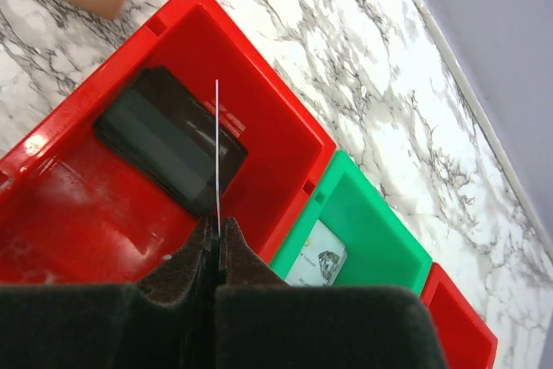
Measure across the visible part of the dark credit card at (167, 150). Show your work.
True span: about 5.8 cm
Endpoints: (146, 175), (204, 107)
Apparent span = sqrt((204 - 146)^2 + (175 - 107)^2) = 89 px
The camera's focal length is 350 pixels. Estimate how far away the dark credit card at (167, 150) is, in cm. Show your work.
Distance = focal length * true span / apparent span = 350 * 5.8 / 89 = 22.8 cm
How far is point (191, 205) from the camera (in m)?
0.227
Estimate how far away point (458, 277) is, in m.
0.406
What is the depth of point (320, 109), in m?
0.305
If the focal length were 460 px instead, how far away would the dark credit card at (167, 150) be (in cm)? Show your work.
Distance = focal length * true span / apparent span = 460 * 5.8 / 89 = 30.0 cm
